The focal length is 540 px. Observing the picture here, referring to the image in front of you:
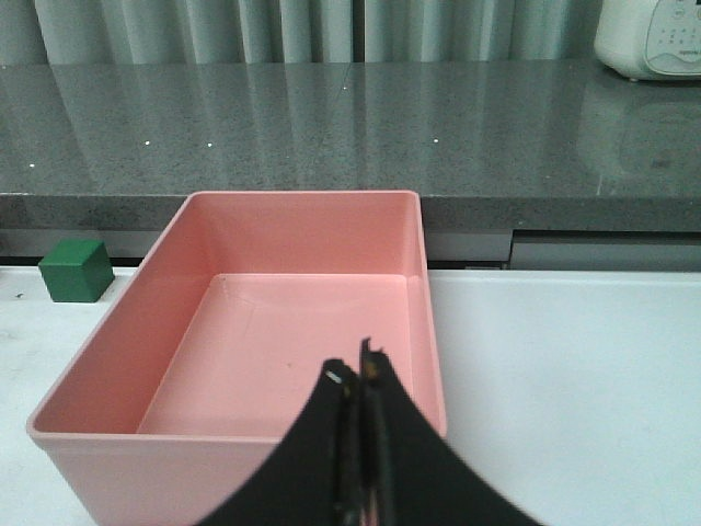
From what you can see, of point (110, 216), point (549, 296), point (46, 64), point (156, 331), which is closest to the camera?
point (156, 331)

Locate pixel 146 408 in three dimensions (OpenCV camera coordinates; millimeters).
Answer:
(-161, 127, 436)

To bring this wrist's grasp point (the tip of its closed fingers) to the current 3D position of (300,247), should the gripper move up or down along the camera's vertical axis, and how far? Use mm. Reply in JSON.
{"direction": "up", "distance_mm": 35}

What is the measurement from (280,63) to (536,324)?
793 mm

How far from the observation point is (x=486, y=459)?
15.63 inches

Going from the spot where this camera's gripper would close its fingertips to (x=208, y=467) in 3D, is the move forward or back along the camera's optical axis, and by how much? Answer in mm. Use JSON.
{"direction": "forward", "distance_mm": 194}

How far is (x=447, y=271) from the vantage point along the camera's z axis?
60.5 centimetres

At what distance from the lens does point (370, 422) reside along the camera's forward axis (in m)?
0.09

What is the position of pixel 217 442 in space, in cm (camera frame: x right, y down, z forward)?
(-7.1, 10.5, 29.6)

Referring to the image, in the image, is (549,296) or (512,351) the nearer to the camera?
(512,351)

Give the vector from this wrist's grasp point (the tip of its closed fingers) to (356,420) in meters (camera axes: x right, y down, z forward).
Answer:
(-0.001, -0.002, -0.021)

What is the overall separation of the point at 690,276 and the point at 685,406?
0.20m

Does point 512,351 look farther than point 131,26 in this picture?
No

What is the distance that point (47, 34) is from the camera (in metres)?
1.14

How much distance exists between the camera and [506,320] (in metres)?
0.53

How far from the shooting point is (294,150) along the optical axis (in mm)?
682

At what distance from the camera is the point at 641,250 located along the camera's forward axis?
590 millimetres

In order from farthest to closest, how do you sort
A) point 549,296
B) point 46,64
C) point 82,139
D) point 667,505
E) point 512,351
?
point 46,64 → point 82,139 → point 549,296 → point 512,351 → point 667,505

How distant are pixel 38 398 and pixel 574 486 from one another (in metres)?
0.43

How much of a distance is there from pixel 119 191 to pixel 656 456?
0.55 m

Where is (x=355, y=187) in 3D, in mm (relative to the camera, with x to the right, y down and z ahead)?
(9, -68, 584)

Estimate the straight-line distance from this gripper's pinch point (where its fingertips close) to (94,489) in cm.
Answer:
28.6

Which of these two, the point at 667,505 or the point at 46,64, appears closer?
the point at 667,505

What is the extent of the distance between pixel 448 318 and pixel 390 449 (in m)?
0.47

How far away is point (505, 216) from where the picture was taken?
566 mm

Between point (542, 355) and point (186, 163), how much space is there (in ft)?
1.47

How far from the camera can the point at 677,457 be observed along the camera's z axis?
39.5 centimetres
